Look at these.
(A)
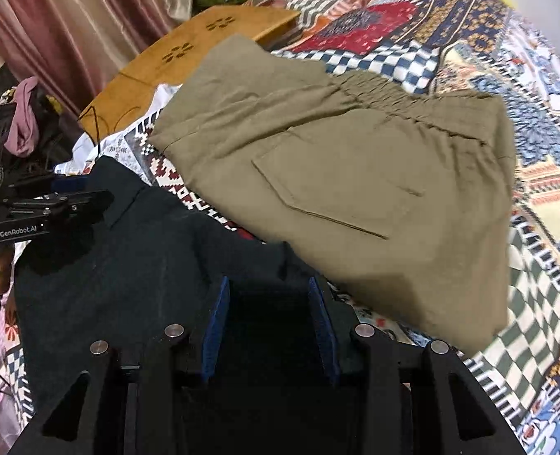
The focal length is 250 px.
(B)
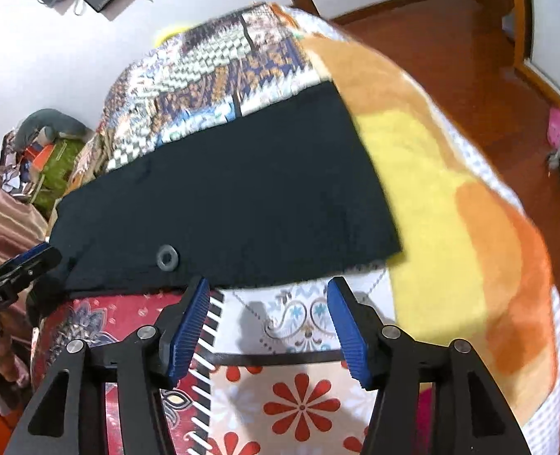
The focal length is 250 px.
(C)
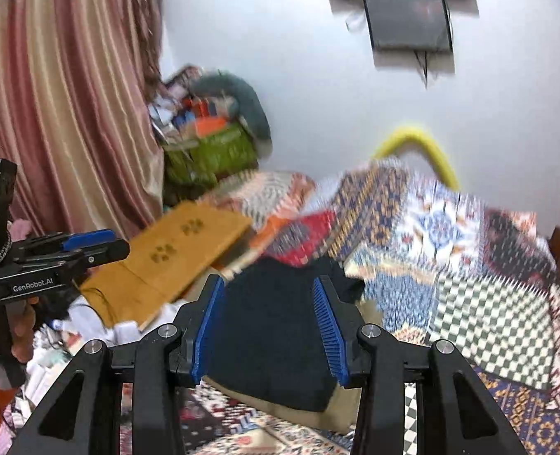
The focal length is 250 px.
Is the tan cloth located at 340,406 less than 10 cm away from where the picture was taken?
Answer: No.
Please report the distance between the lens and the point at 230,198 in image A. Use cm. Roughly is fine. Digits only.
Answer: 18
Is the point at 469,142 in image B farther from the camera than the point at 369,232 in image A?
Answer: Yes.
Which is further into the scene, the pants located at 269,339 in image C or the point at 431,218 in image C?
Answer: point at 431,218 in image C
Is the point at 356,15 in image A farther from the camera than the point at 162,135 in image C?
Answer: No.
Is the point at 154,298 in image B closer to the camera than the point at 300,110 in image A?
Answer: Yes.
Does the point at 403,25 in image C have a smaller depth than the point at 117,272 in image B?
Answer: No.
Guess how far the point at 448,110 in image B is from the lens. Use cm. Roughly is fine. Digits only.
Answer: 75
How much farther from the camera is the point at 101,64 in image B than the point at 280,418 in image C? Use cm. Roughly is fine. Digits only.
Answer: 81
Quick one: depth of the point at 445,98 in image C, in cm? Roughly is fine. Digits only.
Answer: 94
